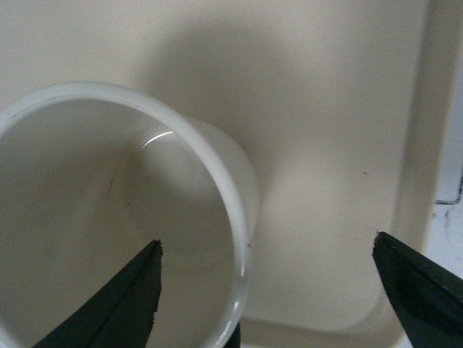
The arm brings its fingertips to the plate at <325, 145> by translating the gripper 42 millimetres right, 8 millimetres up and 66 millimetres forward.
